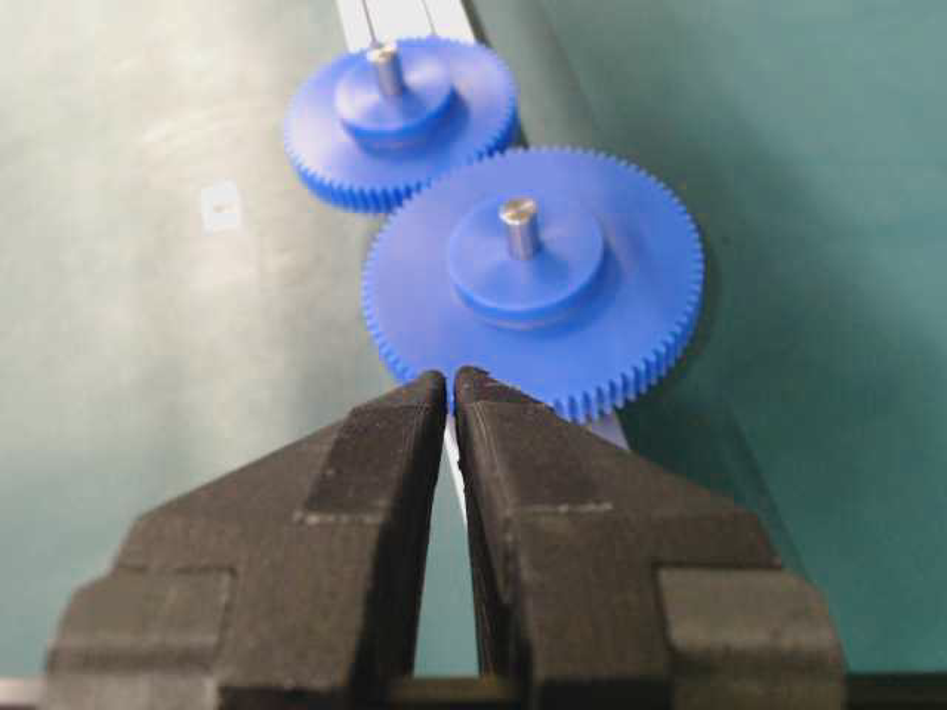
Operator: Does the small gear seen at (389, 117) measure less than 3.1 cm from side to side? Reply YES or NO.
Robot: NO
Operator: Estimate the actual length of the small gear seen at (389, 117). Give it in cm.
Robot: 9.9
